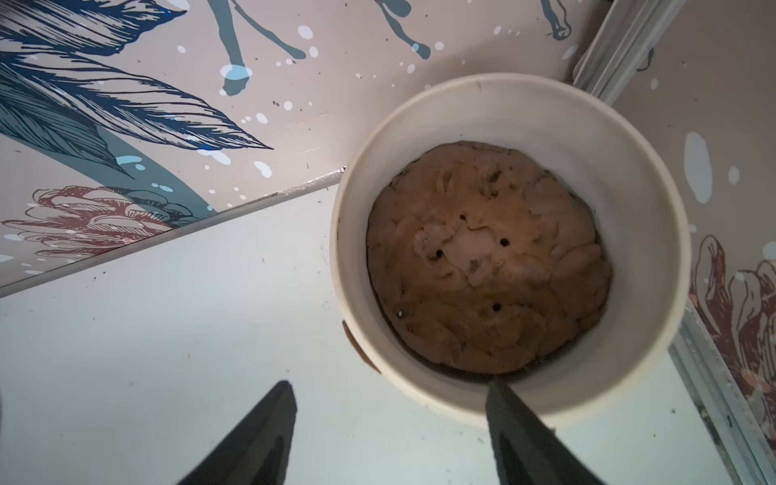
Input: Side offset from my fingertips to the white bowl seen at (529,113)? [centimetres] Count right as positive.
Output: +10.2
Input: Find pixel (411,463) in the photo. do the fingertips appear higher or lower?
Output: higher
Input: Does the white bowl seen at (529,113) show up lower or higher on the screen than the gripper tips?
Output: higher
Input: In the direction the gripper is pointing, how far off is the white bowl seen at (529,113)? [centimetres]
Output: 15.8
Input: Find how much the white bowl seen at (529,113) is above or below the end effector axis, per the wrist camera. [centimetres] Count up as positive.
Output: +7.6
